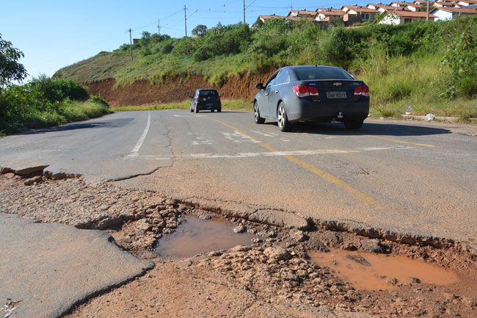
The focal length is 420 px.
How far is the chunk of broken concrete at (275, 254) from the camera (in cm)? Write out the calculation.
Edge pixels: (263, 253), (291, 255)
True span ~ 20.4 cm
Span in pixels = sqrt((291 - 263)**2 + (255 - 253)**2) = 28 px
Depth = focal length * true span / span in pixels = 420 * 20.4 / 28 = 306.0 cm
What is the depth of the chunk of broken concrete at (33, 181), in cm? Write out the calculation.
Edge pixels: (23, 183), (42, 178)
True span ~ 28.0 cm
Span in pixels = sqrt((42 - 23)**2 + (183 - 178)**2) = 20 px
Depth = focal length * true span / span in pixels = 420 * 28.0 / 20 = 588.0 cm
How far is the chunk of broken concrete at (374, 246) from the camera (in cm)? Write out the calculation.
Edge pixels: (361, 246), (384, 247)
True span ~ 18.6 cm
Span in pixels = sqrt((384 - 361)**2 + (247 - 246)**2) = 23 px
Depth = focal length * true span / span in pixels = 420 * 18.6 / 23 = 339.7 cm
